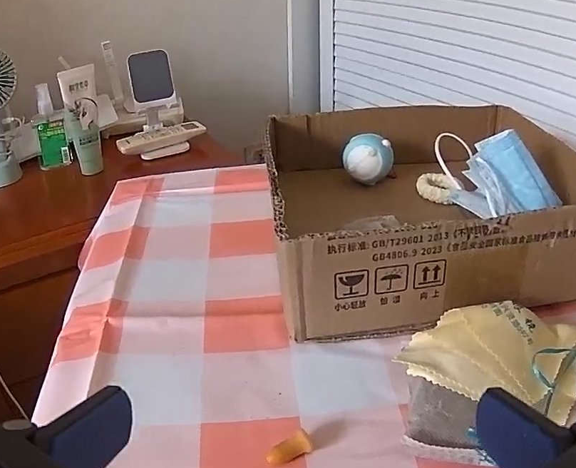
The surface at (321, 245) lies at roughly 29 cm from the camera.
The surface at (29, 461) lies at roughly 7 cm from the camera.
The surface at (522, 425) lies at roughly 10 cm from the camera.
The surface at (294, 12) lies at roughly 104 cm from the camera.
